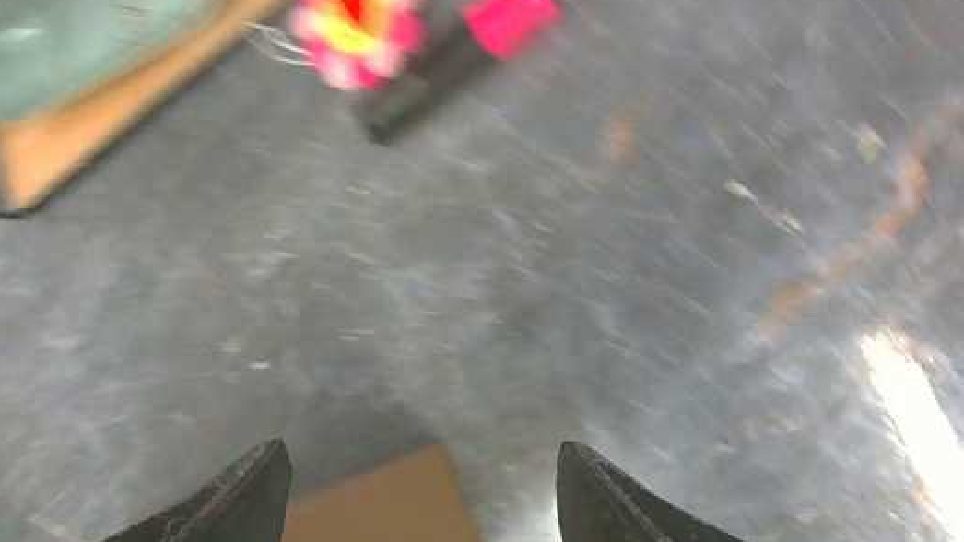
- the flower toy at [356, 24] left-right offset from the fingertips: Left: 1.3 inches
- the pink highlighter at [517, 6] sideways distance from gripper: Right: 1.6 inches
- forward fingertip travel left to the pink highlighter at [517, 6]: 9.4 inches
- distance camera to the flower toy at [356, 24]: 13.8 inches
